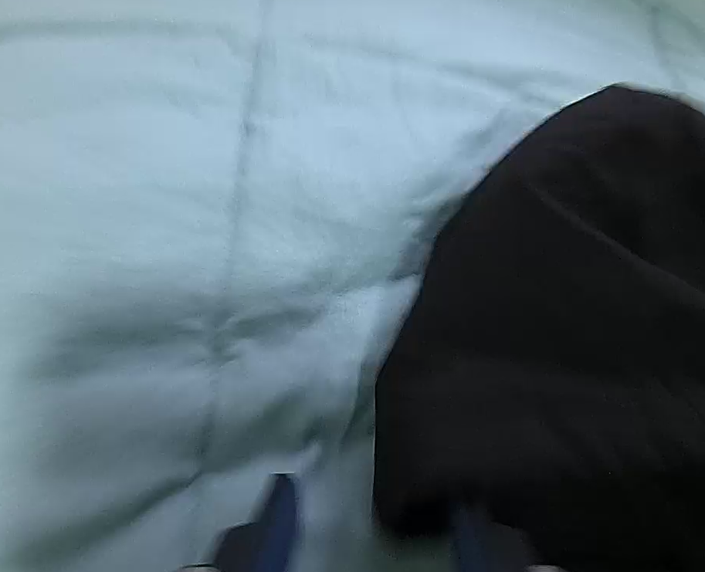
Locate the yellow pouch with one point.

There isn't a yellow pouch in this view.

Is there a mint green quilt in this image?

yes

